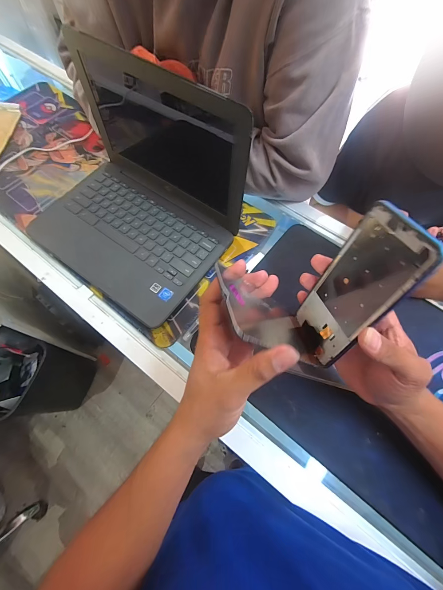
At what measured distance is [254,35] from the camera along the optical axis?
35.8 centimetres

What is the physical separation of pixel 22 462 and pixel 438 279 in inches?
66.20

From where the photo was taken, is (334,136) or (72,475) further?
(72,475)

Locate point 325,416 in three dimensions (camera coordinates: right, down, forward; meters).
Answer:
(0.137, 0.160, 0.343)

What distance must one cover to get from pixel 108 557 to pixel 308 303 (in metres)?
0.307

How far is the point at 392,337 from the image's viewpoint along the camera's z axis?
0.258 m

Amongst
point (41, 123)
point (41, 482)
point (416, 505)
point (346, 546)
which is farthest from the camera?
point (41, 482)

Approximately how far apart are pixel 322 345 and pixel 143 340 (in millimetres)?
244

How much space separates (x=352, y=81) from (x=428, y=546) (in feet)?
1.871

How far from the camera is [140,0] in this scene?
0.427m

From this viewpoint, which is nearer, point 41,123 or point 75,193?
point 75,193

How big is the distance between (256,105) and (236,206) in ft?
0.612

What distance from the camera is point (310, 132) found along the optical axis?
1.209ft

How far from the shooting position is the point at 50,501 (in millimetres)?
1156

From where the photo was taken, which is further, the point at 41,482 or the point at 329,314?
the point at 41,482

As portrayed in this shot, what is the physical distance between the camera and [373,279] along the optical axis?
316 mm

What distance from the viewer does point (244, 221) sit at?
0.470m

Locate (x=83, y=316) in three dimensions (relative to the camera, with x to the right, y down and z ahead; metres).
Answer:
(-0.208, 0.032, 0.393)

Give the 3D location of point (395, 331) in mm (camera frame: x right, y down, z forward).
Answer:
(173, 36, 258)

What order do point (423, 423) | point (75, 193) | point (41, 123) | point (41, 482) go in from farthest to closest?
point (41, 482), point (41, 123), point (75, 193), point (423, 423)

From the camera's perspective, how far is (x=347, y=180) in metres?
0.512

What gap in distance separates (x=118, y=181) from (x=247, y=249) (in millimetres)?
276

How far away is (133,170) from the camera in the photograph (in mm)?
496
